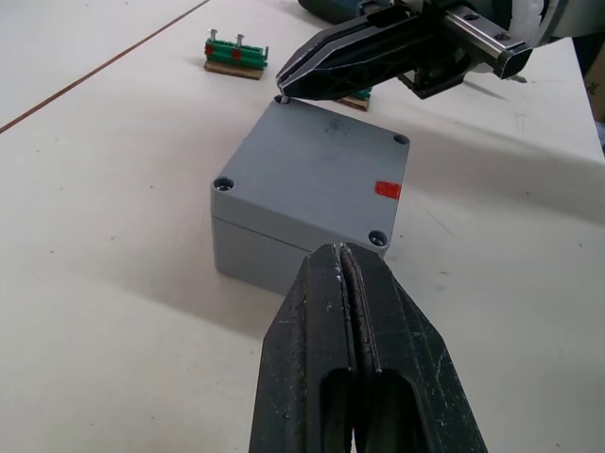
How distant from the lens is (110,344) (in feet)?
0.478

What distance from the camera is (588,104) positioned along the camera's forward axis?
1.266 ft

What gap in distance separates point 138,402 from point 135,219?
8.8cm

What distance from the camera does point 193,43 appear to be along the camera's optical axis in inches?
11.95

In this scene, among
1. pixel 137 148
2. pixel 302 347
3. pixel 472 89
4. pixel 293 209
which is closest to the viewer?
pixel 302 347

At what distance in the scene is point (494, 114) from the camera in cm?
33.0

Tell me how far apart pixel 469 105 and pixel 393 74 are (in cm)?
18.3

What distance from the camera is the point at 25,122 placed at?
0.214 meters

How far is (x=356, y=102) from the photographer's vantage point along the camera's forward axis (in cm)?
28.9

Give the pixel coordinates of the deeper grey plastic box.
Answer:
[260, 249]

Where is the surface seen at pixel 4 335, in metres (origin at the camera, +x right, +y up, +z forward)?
(-0.114, -0.042, 0.140)

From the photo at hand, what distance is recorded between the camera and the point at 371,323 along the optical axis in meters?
0.064

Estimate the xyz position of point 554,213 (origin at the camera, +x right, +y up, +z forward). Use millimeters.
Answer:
(175, 8, 257)

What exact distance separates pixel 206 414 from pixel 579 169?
33.1 centimetres

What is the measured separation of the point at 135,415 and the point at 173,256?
70 millimetres

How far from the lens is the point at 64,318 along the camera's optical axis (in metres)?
0.148

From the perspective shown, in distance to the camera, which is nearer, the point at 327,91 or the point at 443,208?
the point at 327,91
